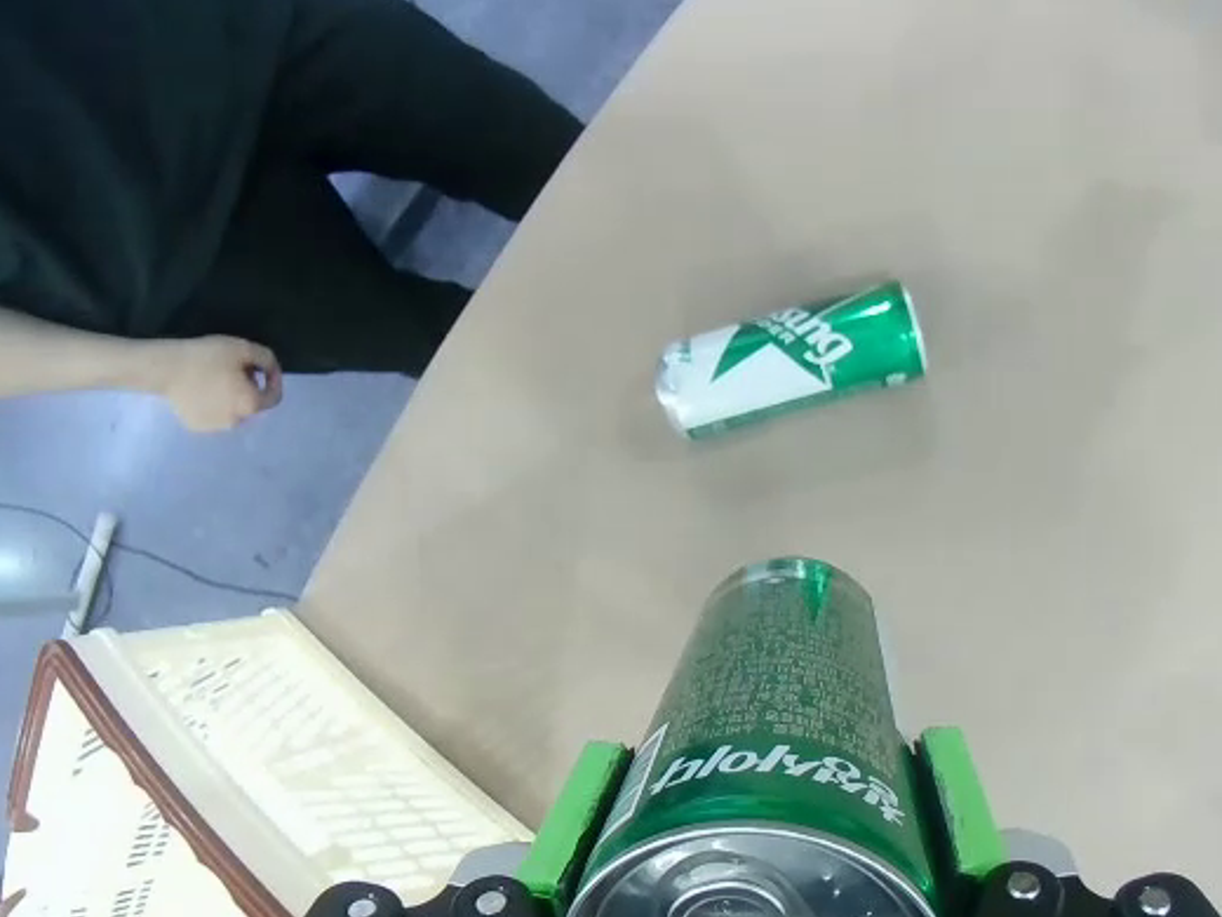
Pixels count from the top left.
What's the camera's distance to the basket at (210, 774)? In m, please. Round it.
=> 0.35 metres
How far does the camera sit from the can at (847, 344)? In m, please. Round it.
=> 0.40 metres
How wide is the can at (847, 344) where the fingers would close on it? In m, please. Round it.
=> 0.05 metres
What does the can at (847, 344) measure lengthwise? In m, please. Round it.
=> 0.13 metres
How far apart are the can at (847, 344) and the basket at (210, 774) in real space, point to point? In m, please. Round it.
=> 0.38 metres
